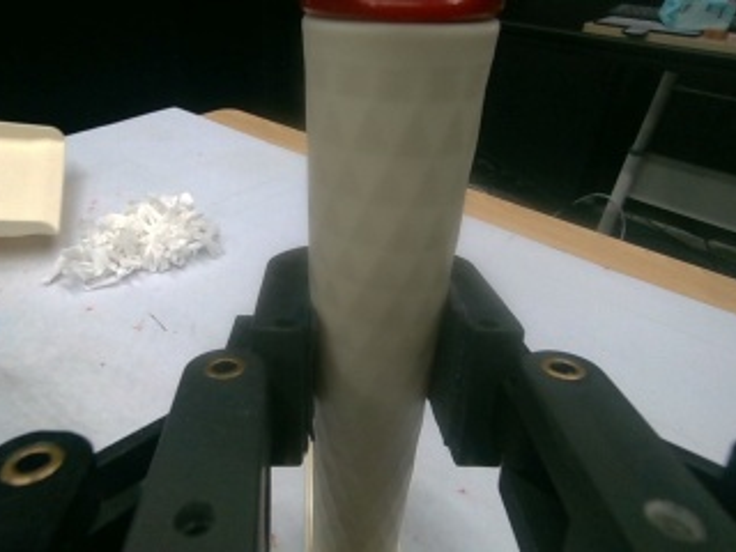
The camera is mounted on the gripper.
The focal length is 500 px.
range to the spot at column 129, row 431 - 10.1 in.
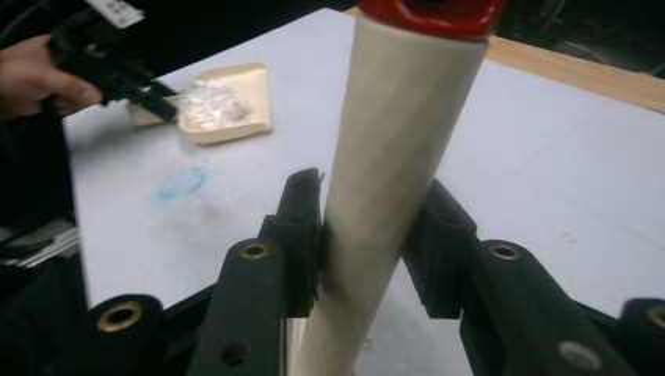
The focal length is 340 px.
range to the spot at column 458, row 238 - 2.9 in.
